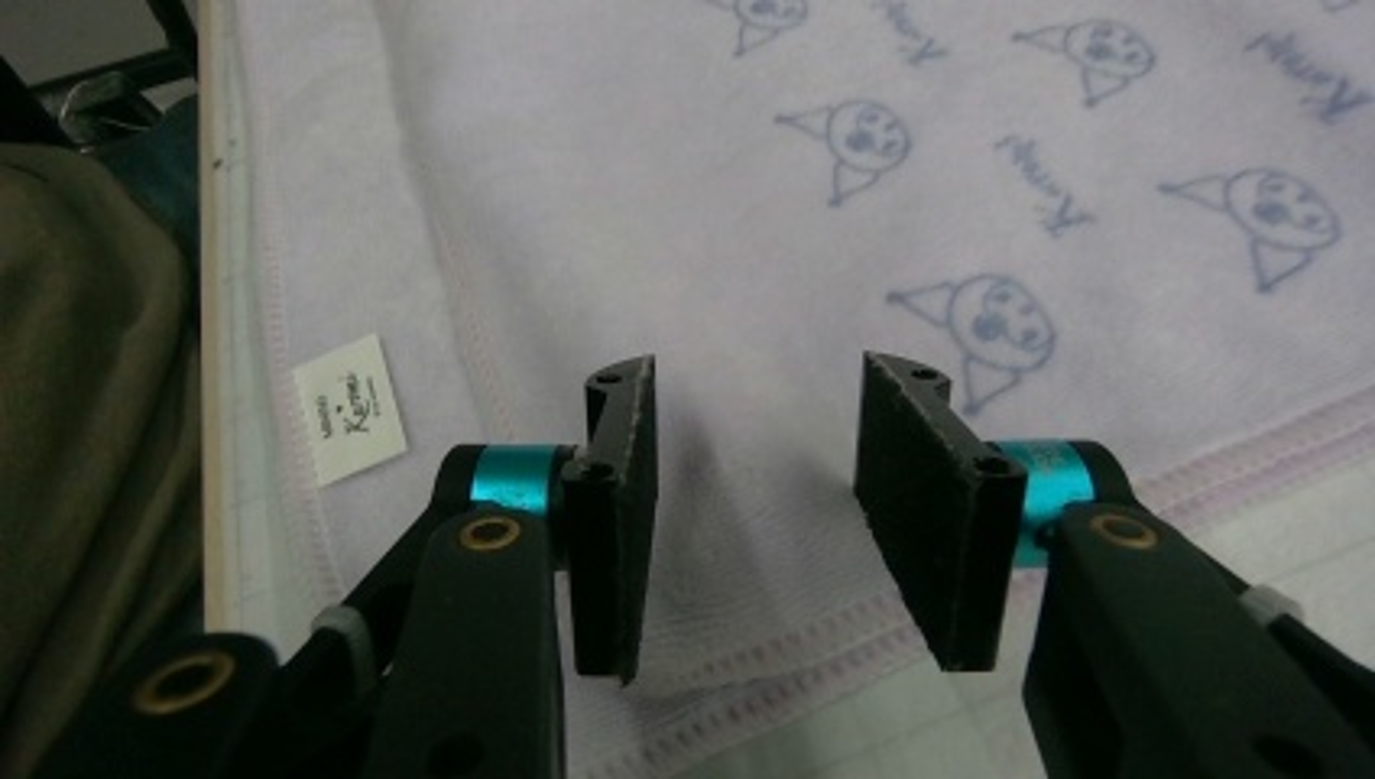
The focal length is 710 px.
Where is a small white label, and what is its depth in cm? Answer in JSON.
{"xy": [355, 407], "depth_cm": 17.3}
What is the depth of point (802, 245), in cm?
17.5
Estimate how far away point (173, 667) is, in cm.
5.5
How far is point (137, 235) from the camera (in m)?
0.273
